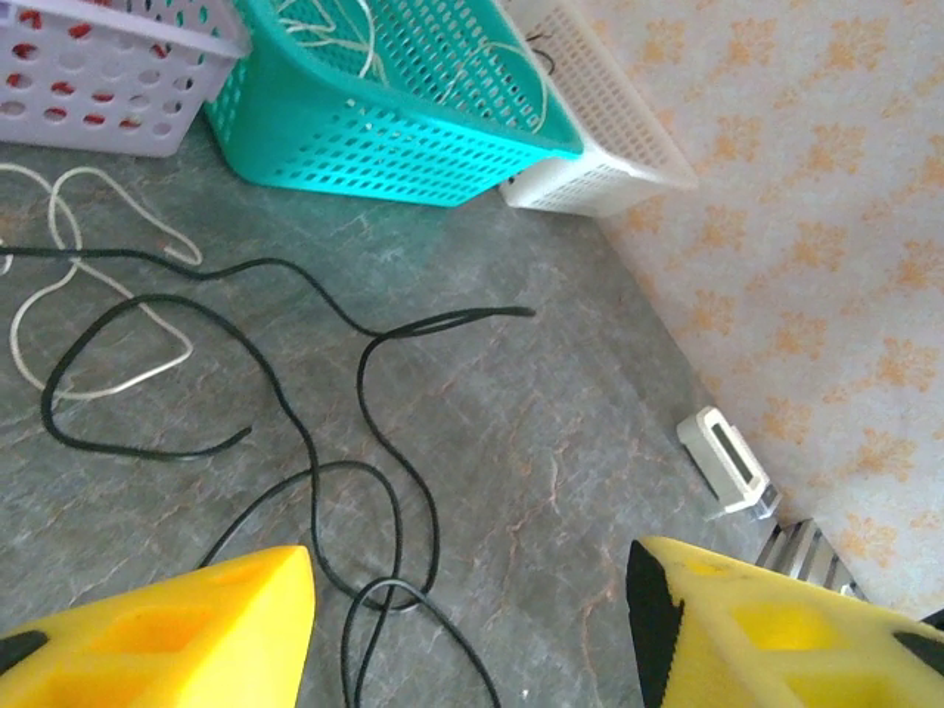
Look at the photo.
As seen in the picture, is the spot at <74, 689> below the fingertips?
yep
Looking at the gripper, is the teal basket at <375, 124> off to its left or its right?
left
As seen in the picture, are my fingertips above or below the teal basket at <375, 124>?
below
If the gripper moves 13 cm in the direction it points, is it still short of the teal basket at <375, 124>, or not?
yep
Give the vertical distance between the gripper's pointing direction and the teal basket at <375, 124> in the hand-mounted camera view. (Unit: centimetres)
4.9 cm up
